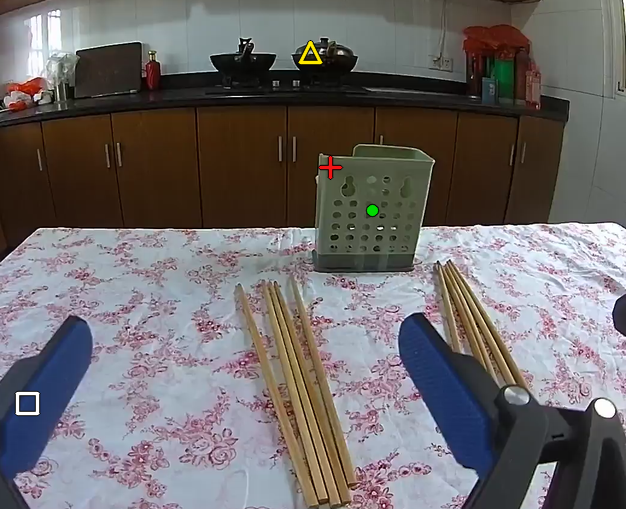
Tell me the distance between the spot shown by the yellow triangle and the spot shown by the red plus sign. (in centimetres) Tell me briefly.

approx 130.1cm

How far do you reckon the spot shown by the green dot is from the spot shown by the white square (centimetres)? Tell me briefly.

I get 36.3cm.

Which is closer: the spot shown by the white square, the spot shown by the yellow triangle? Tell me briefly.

The spot shown by the white square is closer to the camera.

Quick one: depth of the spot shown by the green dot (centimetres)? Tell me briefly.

Depth: 39.1cm.

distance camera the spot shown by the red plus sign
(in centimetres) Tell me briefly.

The depth is 36.1cm.

